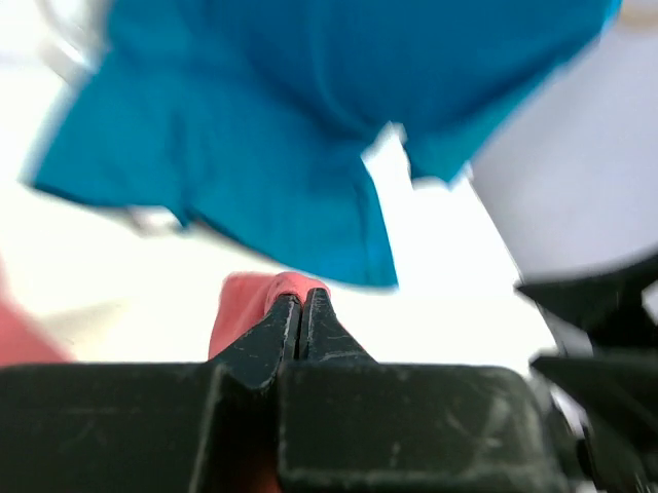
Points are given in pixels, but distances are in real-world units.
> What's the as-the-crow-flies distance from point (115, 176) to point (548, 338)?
685 mm
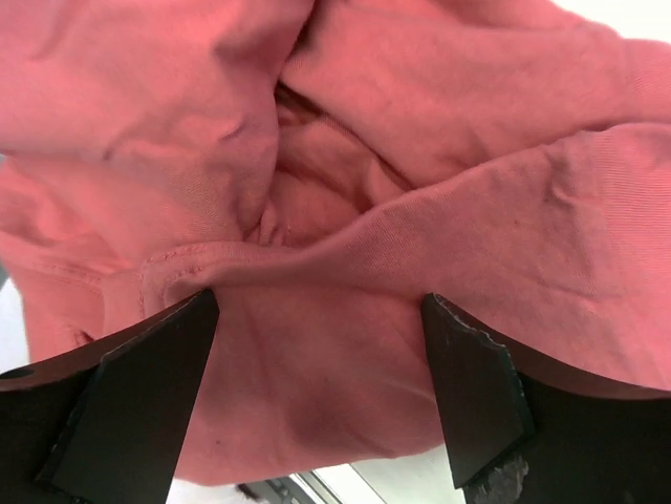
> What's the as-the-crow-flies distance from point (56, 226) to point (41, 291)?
29 mm
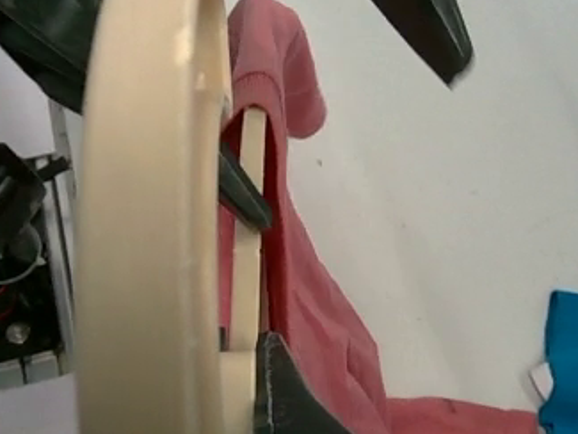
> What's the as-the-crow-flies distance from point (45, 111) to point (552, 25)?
570 mm
